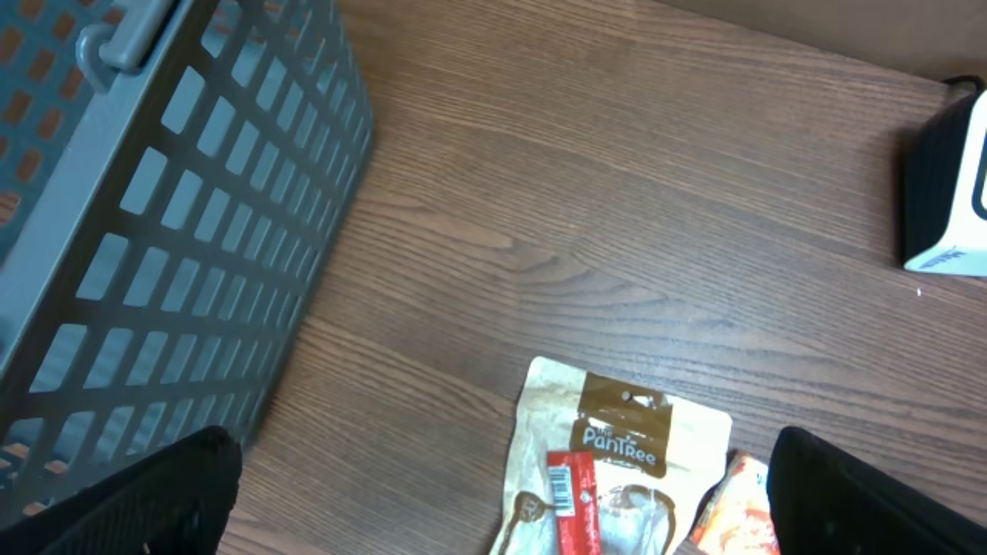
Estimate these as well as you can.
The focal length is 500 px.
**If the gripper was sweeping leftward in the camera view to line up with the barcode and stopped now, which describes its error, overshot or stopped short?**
overshot

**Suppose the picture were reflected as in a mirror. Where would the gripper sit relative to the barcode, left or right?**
right

